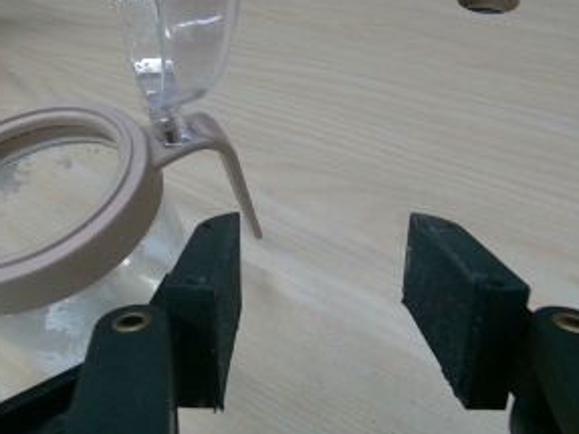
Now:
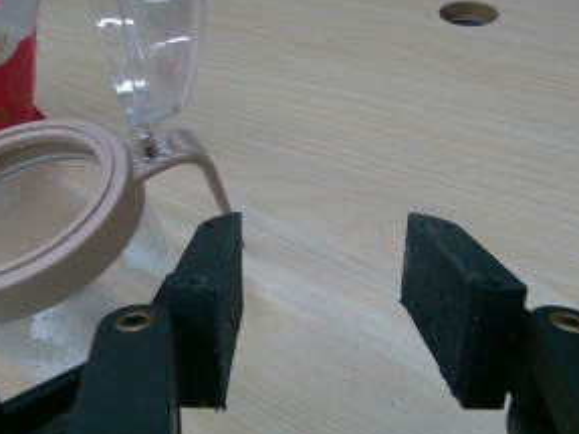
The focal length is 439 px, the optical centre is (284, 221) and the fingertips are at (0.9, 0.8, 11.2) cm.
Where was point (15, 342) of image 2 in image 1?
[28, 332]
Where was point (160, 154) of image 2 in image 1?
[180, 139]
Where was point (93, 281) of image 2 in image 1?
[111, 272]
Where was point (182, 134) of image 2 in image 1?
[203, 118]
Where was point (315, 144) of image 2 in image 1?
[332, 133]
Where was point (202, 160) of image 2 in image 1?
[223, 146]
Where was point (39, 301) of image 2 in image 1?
[54, 292]
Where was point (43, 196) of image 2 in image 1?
[55, 182]
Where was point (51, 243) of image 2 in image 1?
[66, 232]
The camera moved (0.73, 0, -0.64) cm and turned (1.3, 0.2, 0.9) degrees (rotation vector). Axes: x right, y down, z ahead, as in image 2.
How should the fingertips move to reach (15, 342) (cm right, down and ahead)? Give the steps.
Same point in image 1: (28, 332)
Lens distortion: small
Without the rotation = (28, 332) rotated by (-1.3, -0.2, -0.9) degrees = (26, 347)
Parallax in x = 26 - 15 = 11 px
Pixels from centre = 26 - 284 = -258 px
Depth = (focal length * move right - pixels from centre * move ahead) / parallax = (439 * 0.73 - (-258) * (-0.64)) / 11 = (320.47 - 165.12) / 11 = 155.35 / 11 = 14.1 cm
Right of the camera = (x - centre x) * depth / focal length = (15 - 284) * 14.1 / 439 = -8.6 cm
Down from the camera = (y - centre y) * depth / focal length = (342 - 221) * 14.1 / 439 = 3.9 cm
From the fingertips = (right, down, depth) - fingertips = (-8.6, 3.9, 14.1) - (0.9, 0.8, 11.2) = (-9.5, 3.1, 2.9) cm
Between the fingers? no
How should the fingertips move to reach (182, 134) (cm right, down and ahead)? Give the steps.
Same point in image 1: (203, 118)
Lens distortion: small
Without the rotation = (203, 118) rotated by (-1.3, -0.2, -0.9) degrees = (200, 130)
Parallax in x = 200 - 182 = 18 px
Pixels from centre = 200 - 284 = -84 px
Depth = (focal length * move right - pixels from centre * move ahead) / parallax = (439 * 0.73 - (-84) * (-0.64)) / 18 = (320.47 - 53.76) / 18 = 266.71 / 18 = 14.8 cm
Right of the camera = (x - centre x) * depth / focal length = (182 - 284) * 14.8 / 439 = -3.4 cm
Down from the camera = (y - centre y) * depth / focal length = (134 - 221) * 14.8 / 439 = -2.9 cm
From the fingertips = (right, down, depth) - fingertips = (-3.4, -2.9, 14.8) - (0.9, 0.8, 11.2) = (-4.3, -3.7, 3.6) cm
Between the fingers? no
